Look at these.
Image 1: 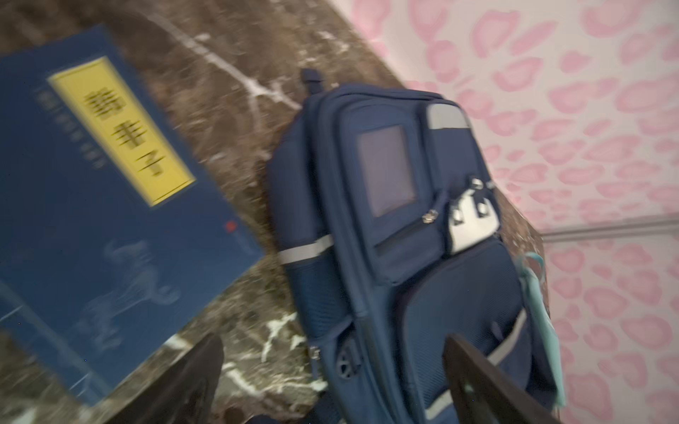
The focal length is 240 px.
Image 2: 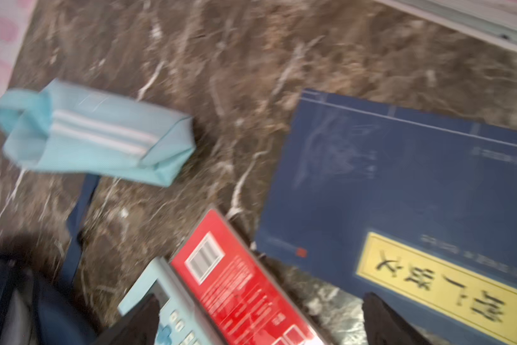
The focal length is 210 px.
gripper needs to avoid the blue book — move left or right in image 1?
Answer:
right
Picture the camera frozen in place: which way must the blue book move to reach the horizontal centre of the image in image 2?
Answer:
left
